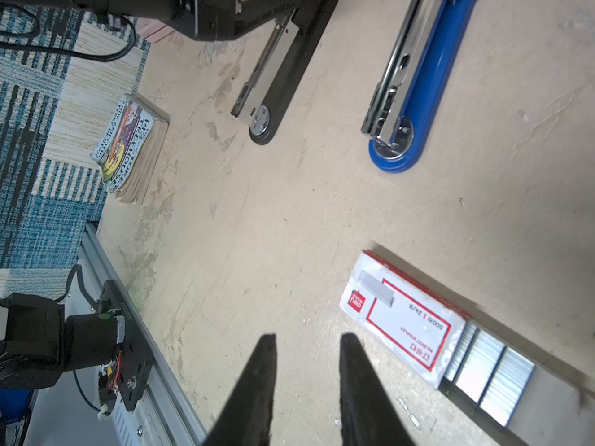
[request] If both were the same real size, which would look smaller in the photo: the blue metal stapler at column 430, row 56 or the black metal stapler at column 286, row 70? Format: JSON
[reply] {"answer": "the black metal stapler"}
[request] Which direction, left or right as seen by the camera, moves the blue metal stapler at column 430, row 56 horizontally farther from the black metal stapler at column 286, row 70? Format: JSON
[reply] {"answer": "right"}
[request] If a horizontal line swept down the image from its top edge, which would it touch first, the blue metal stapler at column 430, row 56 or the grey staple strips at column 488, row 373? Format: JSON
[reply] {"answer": "the blue metal stapler"}
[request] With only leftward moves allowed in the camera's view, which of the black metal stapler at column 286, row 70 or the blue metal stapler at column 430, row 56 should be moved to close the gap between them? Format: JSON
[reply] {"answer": "the blue metal stapler"}
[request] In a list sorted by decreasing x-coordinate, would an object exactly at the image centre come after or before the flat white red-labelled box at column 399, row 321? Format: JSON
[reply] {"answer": "after"}
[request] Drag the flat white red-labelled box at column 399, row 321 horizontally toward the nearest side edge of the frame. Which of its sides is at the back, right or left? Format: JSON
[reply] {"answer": "left"}
